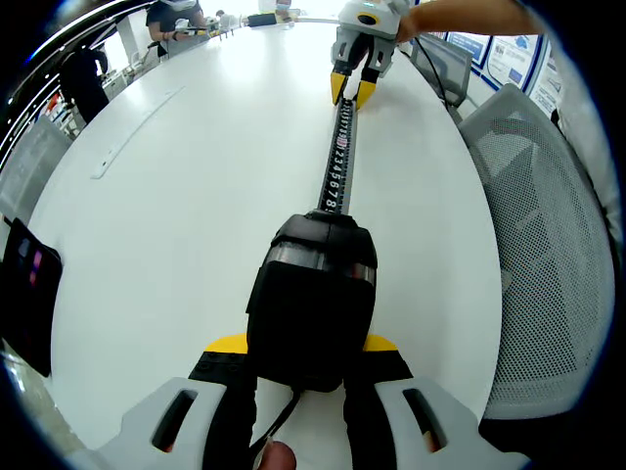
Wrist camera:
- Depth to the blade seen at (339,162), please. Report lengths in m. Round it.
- Looks like 0.19 m.
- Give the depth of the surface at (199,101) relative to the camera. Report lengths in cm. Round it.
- The depth is 28 cm.
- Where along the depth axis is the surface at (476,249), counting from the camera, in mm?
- It's roughly 163 mm from the lens.
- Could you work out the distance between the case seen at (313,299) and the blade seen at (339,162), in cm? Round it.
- Around 16 cm, point to point.
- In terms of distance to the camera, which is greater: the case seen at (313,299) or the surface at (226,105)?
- My answer is the surface at (226,105).
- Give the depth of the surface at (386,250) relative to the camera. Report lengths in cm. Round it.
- The surface at (386,250) sits about 16 cm away.
